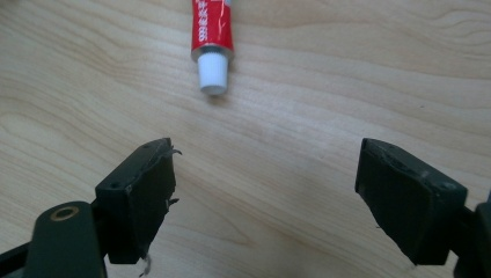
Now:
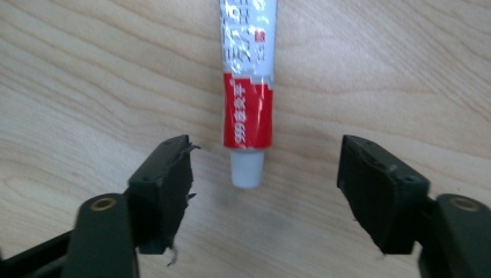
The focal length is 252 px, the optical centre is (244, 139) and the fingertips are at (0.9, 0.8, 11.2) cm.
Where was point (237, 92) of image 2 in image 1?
[201, 6]
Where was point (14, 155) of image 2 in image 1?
[12, 92]
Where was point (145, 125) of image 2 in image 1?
[130, 61]
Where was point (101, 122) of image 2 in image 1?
[94, 60]
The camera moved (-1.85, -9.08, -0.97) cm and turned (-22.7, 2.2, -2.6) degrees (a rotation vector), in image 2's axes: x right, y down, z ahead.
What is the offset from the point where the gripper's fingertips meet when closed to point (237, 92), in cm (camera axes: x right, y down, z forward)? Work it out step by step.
Match in image 1: (201, 6)
Lens distortion: small
With the camera's turn undone = (201, 6) rotated by (22.7, -2.2, 2.6) degrees = (183, -173)
Disparity in y = -173 - 92 = -265 px
Pixels from centre = -173 - 139 = -312 px
Depth = (focal length * move down - pixels from centre * move ahead) / disparity = (252 * (-9.08) - (-312) * (-0.97)) / (-265) = (-2288.16 - 302.64) / (-265) = -2590.8 / (-265) = 9.8 cm
Right of the camera = (x - centre x) * depth / focal length = (237 - 244) * 9.8 / 252 = -0.3 cm
Down from the camera = (y - centre y) * depth / focal length = (92 - 139) * 9.8 / 252 = -1.8 cm
Offset = (right, down, depth) - fingertips = (-0.3, -1.8, 9.8) - (0.9, 0.8, 11.2) = (-1.2, -2.6, -1.4) cm
Would the fingertips close on that exact spot? no
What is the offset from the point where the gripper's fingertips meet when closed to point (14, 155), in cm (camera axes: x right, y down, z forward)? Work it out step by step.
Match in image 1: (12, 92)
Lens distortion: small
With the camera's turn undone = (12, 92) rotated by (22.7, -2.2, 2.6) degrees = (-49, -46)
Disparity in y = -46 - 155 = -201 px
Pixels from centre = -46 - 139 = -185 px
Depth = (focal length * move down - pixels from centre * move ahead) / disparity = (252 * (-9.08) - (-185) * (-0.97)) / (-201) = (-2288.16 - 179.45) / (-201) = -2467.61 / (-201) = 12.3 cm
Right of the camera = (x - centre x) * depth / focal length = (14 - 244) * 12.3 / 252 = -11.2 cm
Down from the camera = (y - centre y) * depth / focal length = (155 - 139) * 12.3 / 252 = 0.8 cm
Offset = (right, down, depth) - fingertips = (-11.2, 0.8, 12.3) - (0.9, 0.8, 11.2) = (-12.1, 0.0, 1.1) cm
Would the fingertips close on that exact spot? no
